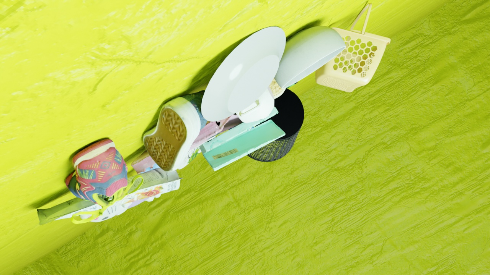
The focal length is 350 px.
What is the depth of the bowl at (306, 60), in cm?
62.4
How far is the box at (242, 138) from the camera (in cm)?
78.6
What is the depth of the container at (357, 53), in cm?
79.0
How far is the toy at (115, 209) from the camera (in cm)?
94.9
